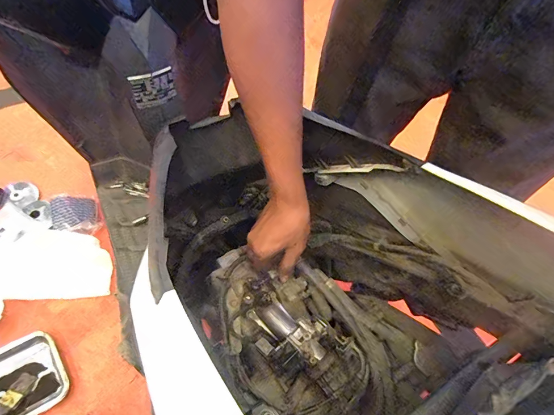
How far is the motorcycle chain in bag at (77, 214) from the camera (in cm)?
96.5
